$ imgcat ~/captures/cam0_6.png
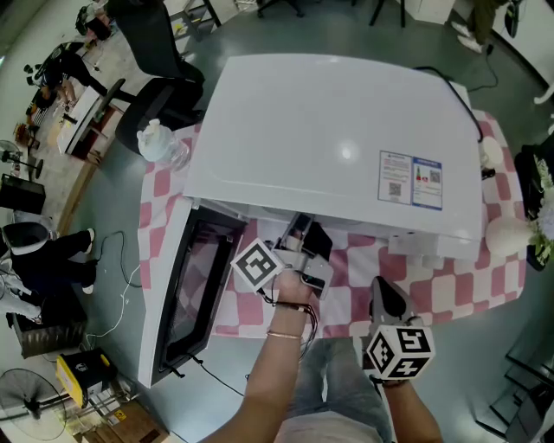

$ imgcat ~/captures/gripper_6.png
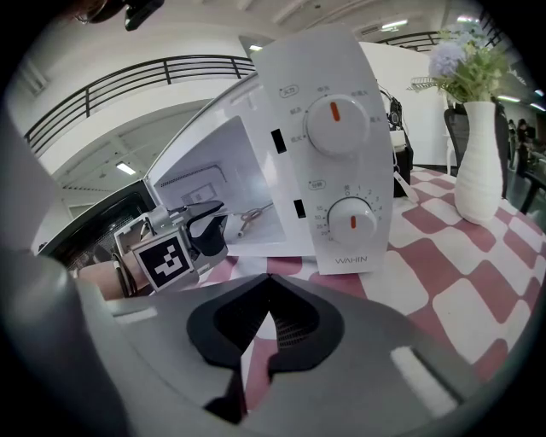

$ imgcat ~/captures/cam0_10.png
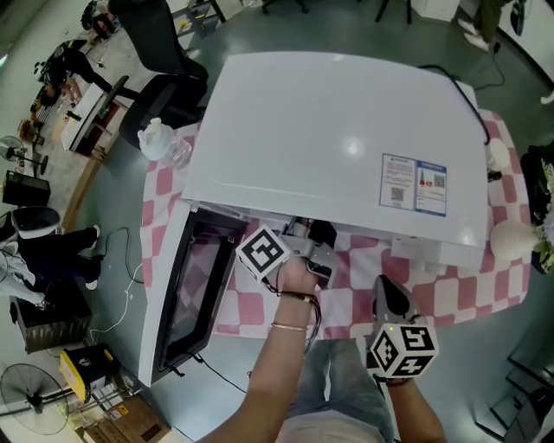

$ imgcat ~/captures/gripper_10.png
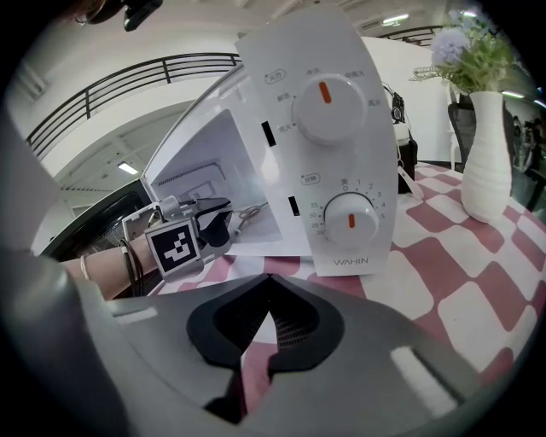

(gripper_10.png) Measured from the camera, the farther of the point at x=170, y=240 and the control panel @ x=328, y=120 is the point at x=170, y=240.
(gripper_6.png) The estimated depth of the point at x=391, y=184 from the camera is 0.08 metres.
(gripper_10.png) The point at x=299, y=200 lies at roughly 0.11 metres from the camera.
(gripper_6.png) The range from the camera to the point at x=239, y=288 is 0.08 metres.
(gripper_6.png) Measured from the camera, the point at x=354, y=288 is 0.14 metres away.
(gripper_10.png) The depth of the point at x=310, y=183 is 0.09 metres.
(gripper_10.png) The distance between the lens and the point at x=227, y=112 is 0.11 metres.
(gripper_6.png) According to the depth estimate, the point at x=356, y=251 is 0.12 metres from the camera.
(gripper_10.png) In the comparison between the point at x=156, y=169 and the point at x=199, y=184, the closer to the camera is the point at x=156, y=169.
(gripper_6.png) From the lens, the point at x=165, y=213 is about 0.15 metres away.
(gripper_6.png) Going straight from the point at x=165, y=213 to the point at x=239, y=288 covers 0.16 metres.
